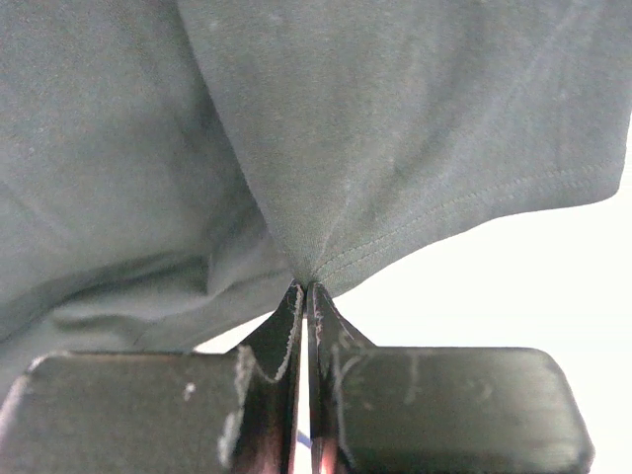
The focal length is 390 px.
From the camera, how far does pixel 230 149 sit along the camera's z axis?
157 millimetres

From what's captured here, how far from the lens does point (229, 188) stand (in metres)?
0.169

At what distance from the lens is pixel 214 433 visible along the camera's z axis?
0.097ft

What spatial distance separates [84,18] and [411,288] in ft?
0.644

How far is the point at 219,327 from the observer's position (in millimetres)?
215

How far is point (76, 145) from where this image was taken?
0.488 ft

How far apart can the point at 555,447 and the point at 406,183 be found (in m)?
0.152

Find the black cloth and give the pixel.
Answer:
(326, 188)

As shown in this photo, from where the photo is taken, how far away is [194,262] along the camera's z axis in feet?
0.624

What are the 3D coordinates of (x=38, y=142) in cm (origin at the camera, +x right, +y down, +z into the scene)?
(-10.6, -3.7, 14.6)

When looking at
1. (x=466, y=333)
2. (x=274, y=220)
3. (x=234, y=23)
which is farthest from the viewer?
(x=466, y=333)

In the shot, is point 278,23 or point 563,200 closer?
point 278,23

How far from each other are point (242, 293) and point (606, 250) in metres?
0.210

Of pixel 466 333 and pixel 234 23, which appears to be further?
pixel 466 333

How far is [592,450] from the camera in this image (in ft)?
0.097

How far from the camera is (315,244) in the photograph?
0.540 ft

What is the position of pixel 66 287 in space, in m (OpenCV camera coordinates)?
(-0.129, 0.025, 0.197)

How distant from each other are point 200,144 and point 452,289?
0.167m
